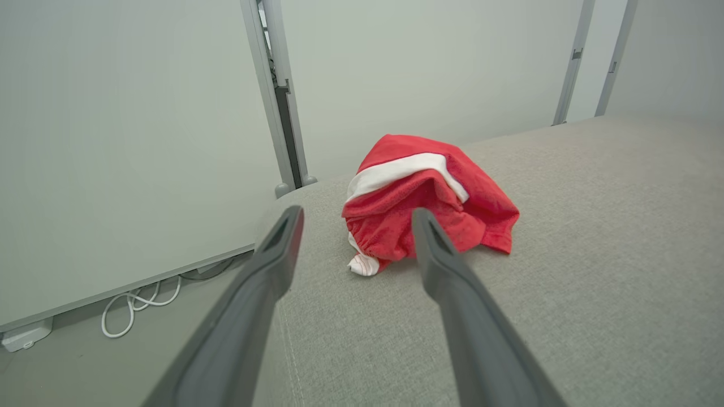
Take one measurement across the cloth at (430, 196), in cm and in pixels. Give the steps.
Physical size ~ 15.1 cm
Edge pixels: (342, 211), (497, 185)
Size in the image = sqrt((497 - 342)**2 + (211 - 185)**2) = 157 px
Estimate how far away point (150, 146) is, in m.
0.57
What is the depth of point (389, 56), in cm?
69.9
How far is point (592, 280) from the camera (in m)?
0.24
